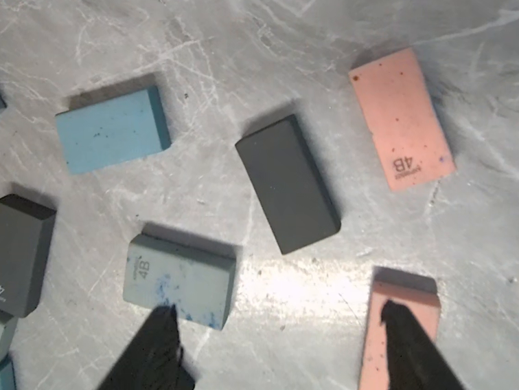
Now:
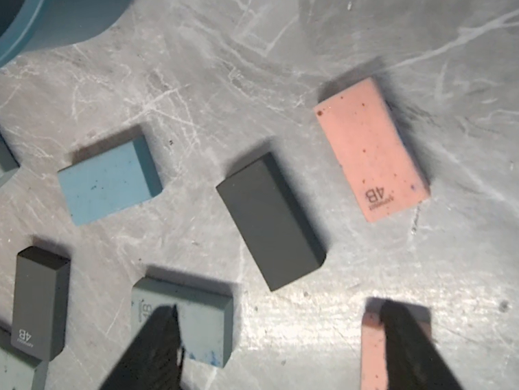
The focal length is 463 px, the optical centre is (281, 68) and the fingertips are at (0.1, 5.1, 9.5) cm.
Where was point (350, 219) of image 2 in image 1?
[369, 188]
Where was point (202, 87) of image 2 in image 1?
[227, 41]
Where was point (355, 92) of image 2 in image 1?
[394, 60]
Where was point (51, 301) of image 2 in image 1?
[32, 255]
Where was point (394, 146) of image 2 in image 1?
[428, 118]
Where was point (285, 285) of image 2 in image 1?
[295, 250]
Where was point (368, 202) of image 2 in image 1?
[395, 171]
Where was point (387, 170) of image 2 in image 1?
[418, 141]
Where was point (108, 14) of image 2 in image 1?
out of view
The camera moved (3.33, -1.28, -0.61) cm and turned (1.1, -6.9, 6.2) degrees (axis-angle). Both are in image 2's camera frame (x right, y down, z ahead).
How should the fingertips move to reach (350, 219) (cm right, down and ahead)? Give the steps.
Match in image 1: (369, 188)
Lens distortion: small
Corrected for the turn = (369, 188) rotated by (-1.1, 6.9, -6.2) degrees = (443, 188)
Parallax in x = 443 - 350 = 93 px
Pixels from centre = 443 - 281 = 162 px
Depth = (focal length * move right - pixels from centre * move ahead) / parallax = (463 * 3.33 - 162 * (-0.61)) / 93 = (1541.79 - (-98.82)) / 93 = 1640.61 / 93 = 17.6 cm
Right of the camera: about 2.6 cm
Down from the camera: about 5.4 cm
Offset = (right, down, depth) - fingertips = (2.6, 5.4, 17.6) - (0.1, 5.1, 9.5) = (2.5, 0.3, 8.1) cm
Between the fingers? no
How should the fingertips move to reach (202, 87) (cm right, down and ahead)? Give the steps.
Match in image 1: (227, 41)
Lens distortion: small
Corrected for the turn = (227, 41) rotated by (-1.1, 6.9, -6.2) degrees = (281, 53)
Parallax in x = 281 - 202 = 79 px
Pixels from centre = 281 - 281 = 0 px
Depth = (focal length * move right - pixels from centre * move ahead) / parallax = (463 * 3.33 - 0 * (-0.61)) / 79 = (1541.79 - 0) / 79 = 1541.79 / 79 = 19.5 cm
Right of the camera = (x - centre x) * depth / focal length = (202 - 281) * 19.5 / 463 = -3.3 cm
Down from the camera = (y - centre y) * depth / focal length = (87 - 68) * 19.5 / 463 = 0.8 cm
Offset = (right, down, depth) - fingertips = (-3.3, 0.8, 19.5) - (0.1, 5.1, 9.5) = (-3.4, -4.3, 10.0) cm
Between the fingers? no
